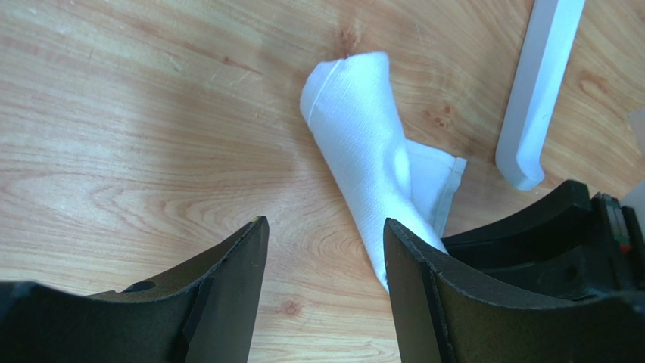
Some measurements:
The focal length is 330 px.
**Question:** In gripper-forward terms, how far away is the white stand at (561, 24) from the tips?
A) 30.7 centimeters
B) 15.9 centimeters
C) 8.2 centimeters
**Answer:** B

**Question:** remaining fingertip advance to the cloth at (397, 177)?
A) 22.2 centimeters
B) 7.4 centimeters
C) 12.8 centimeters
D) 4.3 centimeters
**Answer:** D

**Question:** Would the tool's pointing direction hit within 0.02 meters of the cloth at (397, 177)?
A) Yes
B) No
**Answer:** B

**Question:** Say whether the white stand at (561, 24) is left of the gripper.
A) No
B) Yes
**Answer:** A

